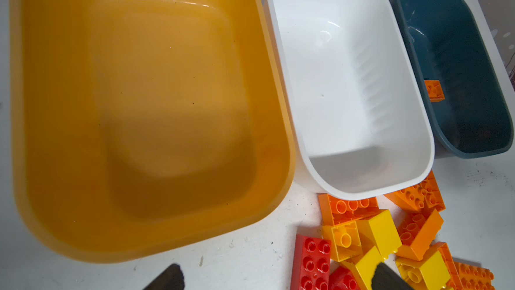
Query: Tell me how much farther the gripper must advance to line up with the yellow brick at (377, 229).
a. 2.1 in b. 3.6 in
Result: b. 3.6 in
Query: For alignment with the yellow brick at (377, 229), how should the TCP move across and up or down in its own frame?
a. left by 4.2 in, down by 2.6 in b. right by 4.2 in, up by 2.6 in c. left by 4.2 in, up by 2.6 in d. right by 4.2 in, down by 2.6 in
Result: d. right by 4.2 in, down by 2.6 in
